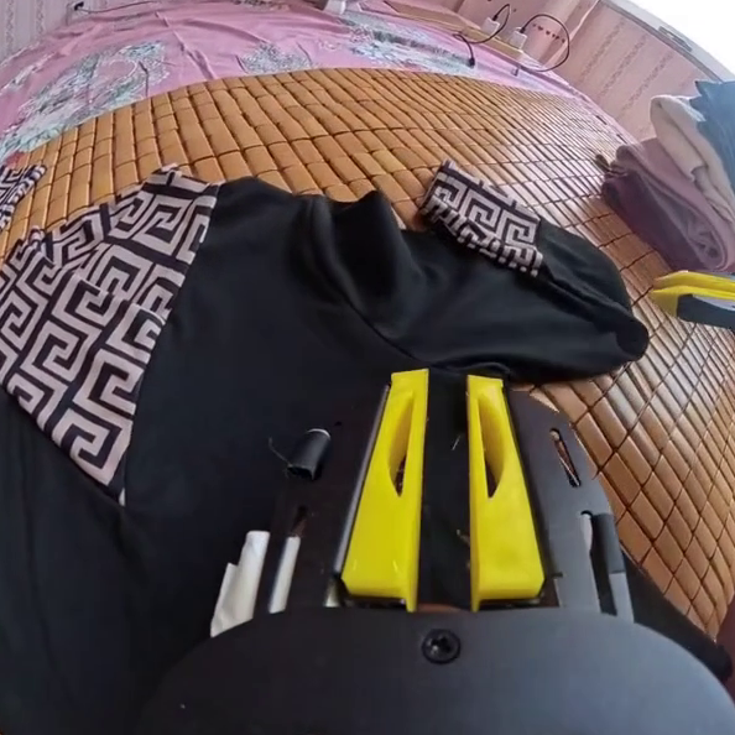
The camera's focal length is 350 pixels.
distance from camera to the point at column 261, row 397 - 23.6 centimeters
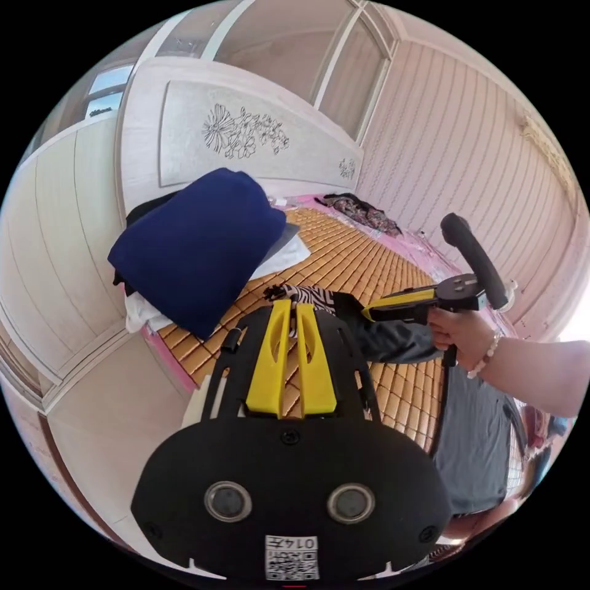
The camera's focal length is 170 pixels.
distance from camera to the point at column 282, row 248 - 50.5 centimeters
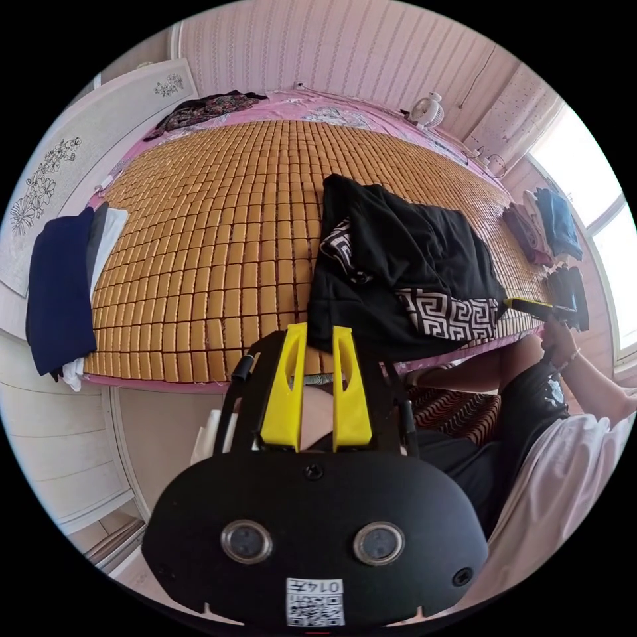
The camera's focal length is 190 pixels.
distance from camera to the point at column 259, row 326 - 27.5 centimeters
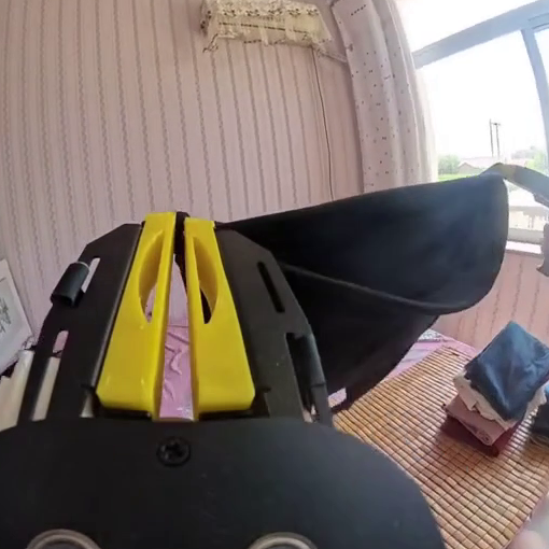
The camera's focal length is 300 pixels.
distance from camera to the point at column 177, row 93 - 157.0 centimeters
